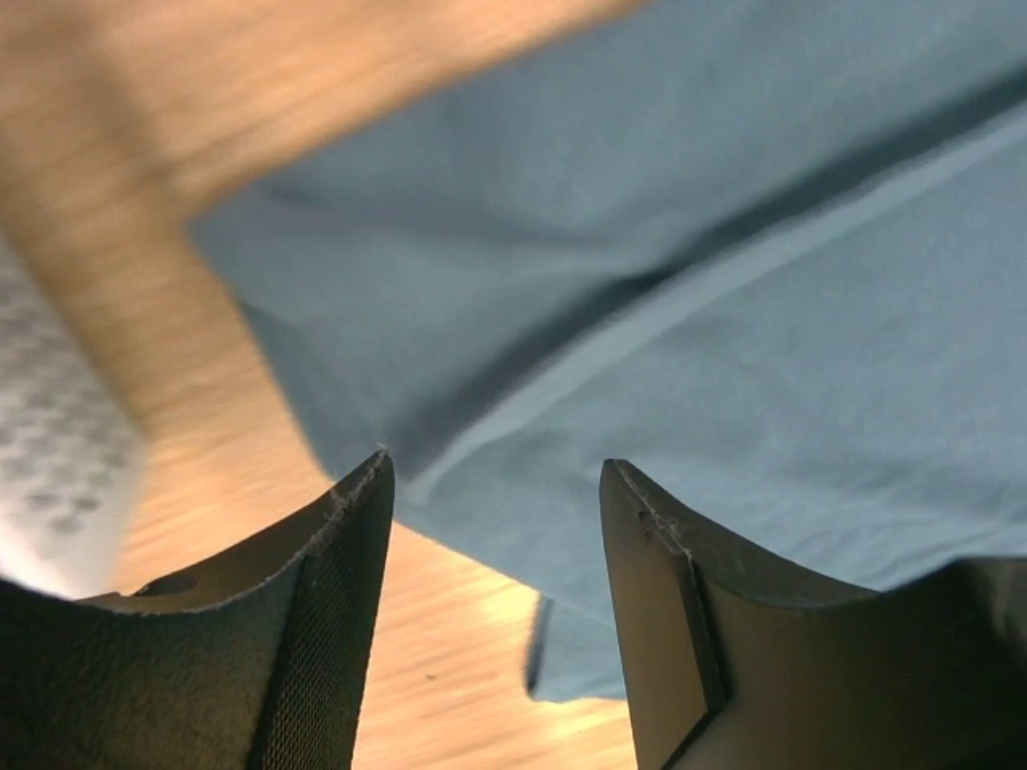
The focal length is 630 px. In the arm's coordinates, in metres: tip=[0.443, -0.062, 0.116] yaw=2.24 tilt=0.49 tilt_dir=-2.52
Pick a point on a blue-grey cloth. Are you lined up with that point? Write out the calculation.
Blue-grey cloth: pixel (708, 241)
Going straight down, the gripper lands at: (496, 337)
Gap right in the picture ≈ 0.078 m
Gap up in the picture ≈ 0.037 m
Picture right, in the arm's axes = (cos(yaw), sin(yaw)) = (cos(2.24), sin(2.24)) = (-0.620, 0.784)
Picture up, in the arm's axes = (-sin(yaw), cos(yaw)) = (-0.784, -0.620)
Move = gap right × picture right + gap up × picture up = 0.078 × (-0.620, 0.784) + 0.037 × (-0.784, -0.620) = (-0.077, 0.038) m
Goal = tip + move = (0.443, -0.062) + (-0.077, 0.038) = (0.366, -0.024) m
Length of the move = √((-0.077)² + 0.038²) = 0.086 m
Lined up (within 0.02 m)? 0.086 ≥ 0.02, so no
